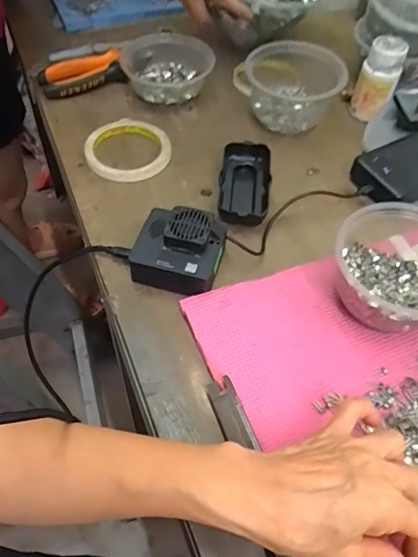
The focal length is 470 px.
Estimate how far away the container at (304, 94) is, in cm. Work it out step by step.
Opposite edges: (245, 73), (348, 73)
Real span ~ 12.6 cm
Span in pixels = 348 - 245 = 103 px
Distance = focal length * real span / span in pixels = 470 * 12.6 / 103 = 57.5 cm
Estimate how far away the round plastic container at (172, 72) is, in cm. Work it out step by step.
Opposite edges: (119, 62), (215, 62)
Real span ~ 12.4 cm
Span in pixels = 215 - 119 = 96 px
Distance = focal length * real span / span in pixels = 470 * 12.4 / 96 = 60.7 cm
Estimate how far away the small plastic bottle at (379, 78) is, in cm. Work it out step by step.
Opposite edges: (396, 36), (360, 120)
Real span ~ 10.9 cm
Span in pixels = sqrt((396 - 360)**2 + (120 - 36)**2) = 91 px
Distance = focal length * real span / span in pixels = 470 * 10.9 / 91 = 56.3 cm
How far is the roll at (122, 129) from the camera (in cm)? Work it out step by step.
Opposite edges: (83, 150), (171, 150)
Real span ~ 10.2 cm
Span in pixels = 171 - 83 = 88 px
Distance = focal length * real span / span in pixels = 470 * 10.2 / 88 = 54.5 cm
